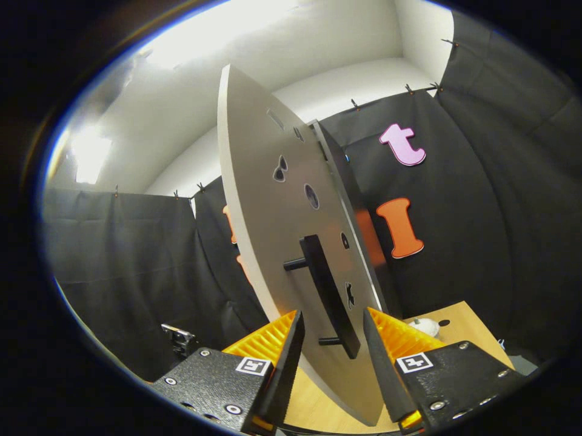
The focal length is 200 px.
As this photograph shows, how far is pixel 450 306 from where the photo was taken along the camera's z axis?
467mm

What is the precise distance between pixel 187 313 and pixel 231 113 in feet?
4.382

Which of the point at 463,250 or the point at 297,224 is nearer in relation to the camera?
the point at 297,224

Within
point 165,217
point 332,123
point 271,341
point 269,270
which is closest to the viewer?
point 271,341

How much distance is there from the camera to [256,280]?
0.125 m

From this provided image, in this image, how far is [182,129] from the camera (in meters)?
1.730

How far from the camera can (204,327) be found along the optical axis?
0.995 meters

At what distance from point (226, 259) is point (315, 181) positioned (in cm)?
91.0

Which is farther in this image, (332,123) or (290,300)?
(332,123)

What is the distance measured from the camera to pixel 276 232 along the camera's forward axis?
0.158 metres

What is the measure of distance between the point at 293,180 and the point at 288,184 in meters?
0.015

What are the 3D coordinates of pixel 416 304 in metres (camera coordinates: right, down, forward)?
(0.455, 0.374, 0.552)

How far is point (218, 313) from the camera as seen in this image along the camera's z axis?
3.275 ft

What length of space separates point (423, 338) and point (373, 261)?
0.994 feet

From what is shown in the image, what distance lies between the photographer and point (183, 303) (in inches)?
40.63

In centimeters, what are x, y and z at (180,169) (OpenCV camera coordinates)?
(-124.9, -60.0, 185.4)

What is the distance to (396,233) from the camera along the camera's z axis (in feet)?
1.987

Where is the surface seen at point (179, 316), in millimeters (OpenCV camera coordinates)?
(-780, 703, 976)

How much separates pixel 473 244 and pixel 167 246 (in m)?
1.689

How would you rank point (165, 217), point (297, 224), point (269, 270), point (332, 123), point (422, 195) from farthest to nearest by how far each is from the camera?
point (165, 217)
point (332, 123)
point (422, 195)
point (297, 224)
point (269, 270)

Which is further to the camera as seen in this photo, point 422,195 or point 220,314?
point 220,314

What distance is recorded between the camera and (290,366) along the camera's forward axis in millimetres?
74

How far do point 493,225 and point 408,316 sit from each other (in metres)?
0.531
